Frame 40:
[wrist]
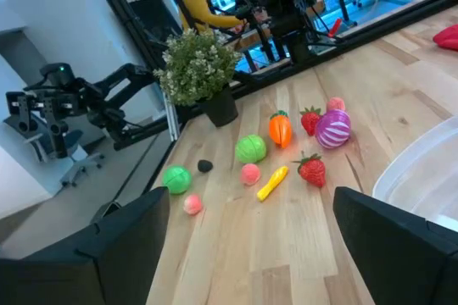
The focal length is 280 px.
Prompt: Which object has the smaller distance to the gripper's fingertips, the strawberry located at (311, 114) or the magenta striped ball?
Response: The magenta striped ball.

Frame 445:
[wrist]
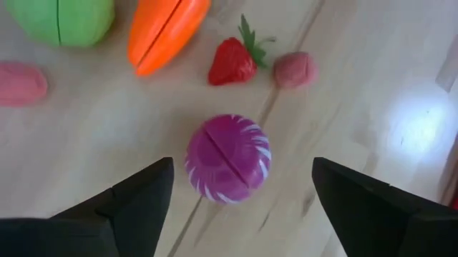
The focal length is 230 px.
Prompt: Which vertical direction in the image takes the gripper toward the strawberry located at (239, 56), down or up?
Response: Up.

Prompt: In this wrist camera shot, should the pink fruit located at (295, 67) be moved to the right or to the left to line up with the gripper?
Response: Left.

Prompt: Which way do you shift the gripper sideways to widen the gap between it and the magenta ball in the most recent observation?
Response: Right.

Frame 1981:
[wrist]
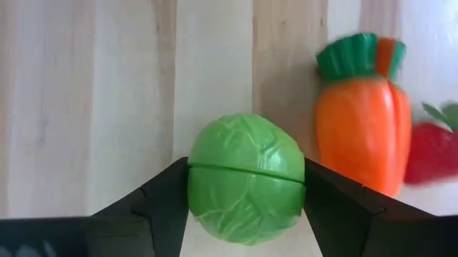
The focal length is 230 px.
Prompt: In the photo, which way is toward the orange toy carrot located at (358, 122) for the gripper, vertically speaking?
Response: Up.

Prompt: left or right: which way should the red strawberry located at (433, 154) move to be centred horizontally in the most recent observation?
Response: Left.

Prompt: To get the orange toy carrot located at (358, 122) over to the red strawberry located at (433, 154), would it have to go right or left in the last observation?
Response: Right.

